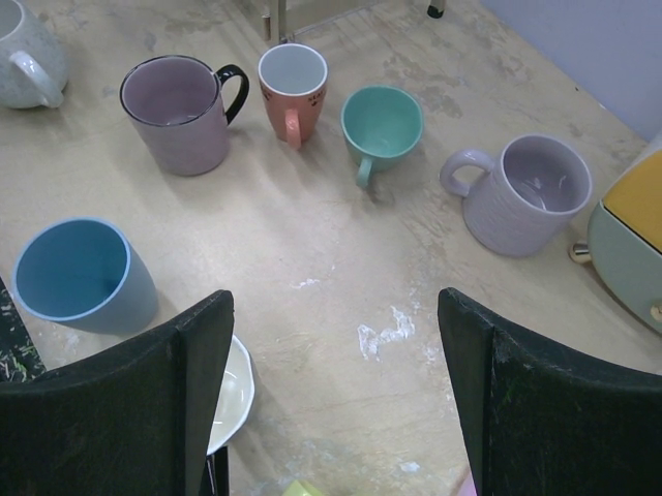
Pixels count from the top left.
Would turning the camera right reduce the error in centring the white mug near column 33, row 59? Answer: No
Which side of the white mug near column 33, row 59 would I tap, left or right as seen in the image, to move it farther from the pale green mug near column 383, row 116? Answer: Right
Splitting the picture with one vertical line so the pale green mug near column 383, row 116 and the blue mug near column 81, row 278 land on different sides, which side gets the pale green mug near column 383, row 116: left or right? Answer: Right
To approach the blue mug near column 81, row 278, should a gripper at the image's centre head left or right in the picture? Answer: Left
